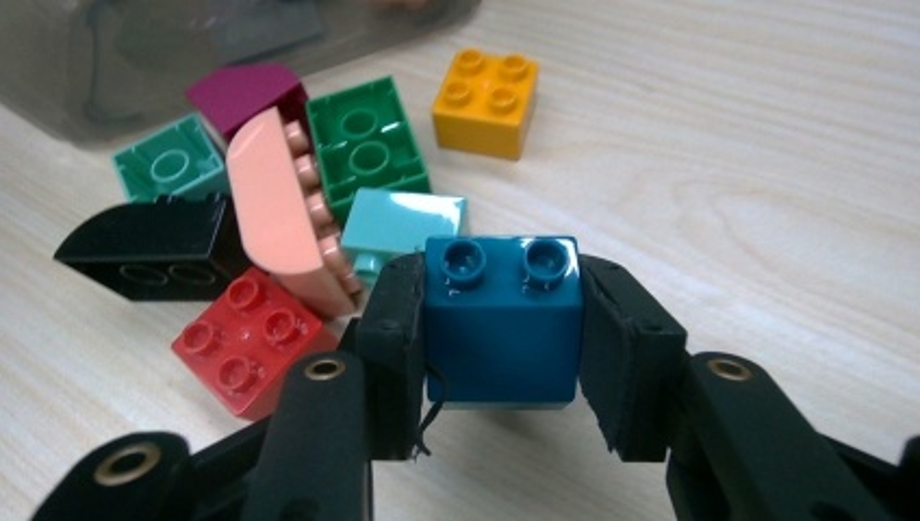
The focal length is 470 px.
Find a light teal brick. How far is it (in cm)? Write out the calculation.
Position in the image: (406, 224)
Opposite edges: (346, 247), (437, 196)
Apparent size = √((437 − 346)² + (247 − 196)²) = 104 px
Real size ≈ 2.8 cm
Distance = focal length × real size ÷ apparent size = 470 × 2.8 ÷ 104 = 12.7 cm
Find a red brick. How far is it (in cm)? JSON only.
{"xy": [246, 335], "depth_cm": 12.8}
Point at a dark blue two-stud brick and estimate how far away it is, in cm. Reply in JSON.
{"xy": [500, 326], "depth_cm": 8.8}
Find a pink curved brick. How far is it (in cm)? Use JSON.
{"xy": [274, 211], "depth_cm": 13.2}
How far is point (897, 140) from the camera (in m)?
0.16
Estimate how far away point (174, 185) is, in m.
0.16
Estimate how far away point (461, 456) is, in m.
0.13
